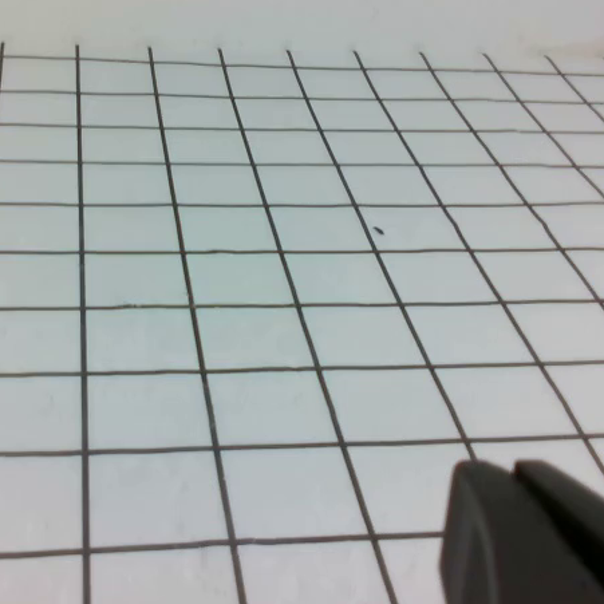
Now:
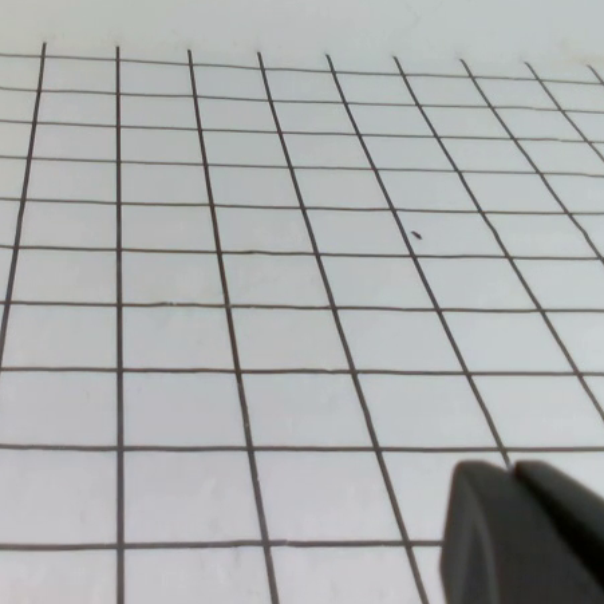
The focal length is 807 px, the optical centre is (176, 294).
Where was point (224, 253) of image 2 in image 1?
[188, 253]
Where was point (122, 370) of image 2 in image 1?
[86, 373]
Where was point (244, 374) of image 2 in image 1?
[209, 374]
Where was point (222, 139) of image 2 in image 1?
[185, 138]
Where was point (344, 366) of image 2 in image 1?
[309, 363]
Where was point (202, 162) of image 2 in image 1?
[165, 161]
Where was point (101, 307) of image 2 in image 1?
[64, 311]
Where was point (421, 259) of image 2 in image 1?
[383, 254]
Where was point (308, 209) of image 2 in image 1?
[271, 207]
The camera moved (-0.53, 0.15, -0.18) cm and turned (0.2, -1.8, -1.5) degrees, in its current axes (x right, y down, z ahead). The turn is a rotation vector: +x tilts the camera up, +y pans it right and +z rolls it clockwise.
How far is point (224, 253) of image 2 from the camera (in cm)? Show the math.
In image 1: (188, 253)
Lens distortion: small
Corrected for the turn = (188, 253) rotated by (-0.2, 1.8, 1.5) degrees = (214, 256)
Disparity in x = 214 − 224 = -10 px
Pixels from centre = 214 − 176 = 38 px
Depth = (focal length × move right − pixels from centre × move ahead) ÷ disparity = (807 × (-0.53) − 38 × (-0.18)) ÷ (-10) = (-427.71 − (-6.84)) ÷ (-10) = -420.87 ÷ (-10) = 42.1 cm
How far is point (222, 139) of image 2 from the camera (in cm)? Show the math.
In image 1: (185, 138)
Lens distortion: small
Corrected for the turn = (185, 138) rotated by (-0.2, 1.8, 1.5) degrees = (214, 141)
Disparity in x = 214 − 222 = -8 px, too small to triangulate
Depth ≈ 50.1 cm
